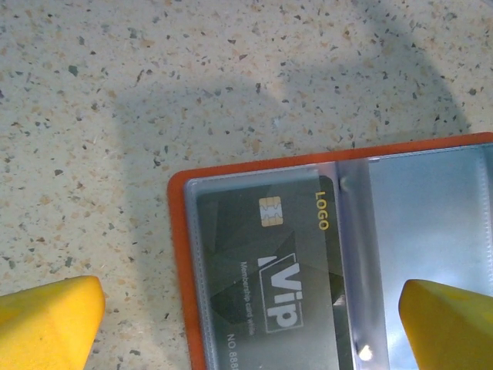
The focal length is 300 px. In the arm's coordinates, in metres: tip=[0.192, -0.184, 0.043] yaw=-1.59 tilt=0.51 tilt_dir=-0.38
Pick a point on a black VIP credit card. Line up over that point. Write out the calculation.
Black VIP credit card: at (273, 277)
Spot straight below the gripper: (239, 273)
Offset right in the image: about 0.013 m
Offset up in the image: about -0.002 m
Image right, in the arm's axes = (cos(yaw), sin(yaw)) = (cos(-1.59), sin(-1.59)) = (-0.019, -1.000)
Image up, in the arm's axes = (-sin(yaw), cos(yaw)) = (1.000, -0.019)
Move = offset right * image right + offset up * image up = 0.013 * (-0.019, -1.000) + (-0.002) * (1.000, -0.019) = (-0.002, -0.013) m
New position = tip + move = (0.192, -0.184) + (-0.002, -0.013) = (0.190, -0.197) m
Length of the move = sqrt((-0.002)^2 + (-0.013)^2) = 0.013 m
Lined up already (within 0.02 m)? 0.013 < 0.02, so yes
